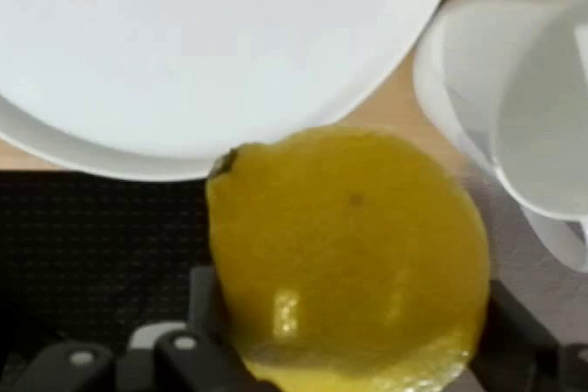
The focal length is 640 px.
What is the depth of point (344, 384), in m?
0.143
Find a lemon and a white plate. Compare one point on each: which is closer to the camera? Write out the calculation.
Lemon: at (347, 234), depth ≈ 13.9 cm
White plate: at (142, 41), depth ≈ 28.3 cm
Comparison: 13.9 < 28.3
Closer: lemon
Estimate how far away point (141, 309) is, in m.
1.231
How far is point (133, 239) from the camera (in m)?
1.167
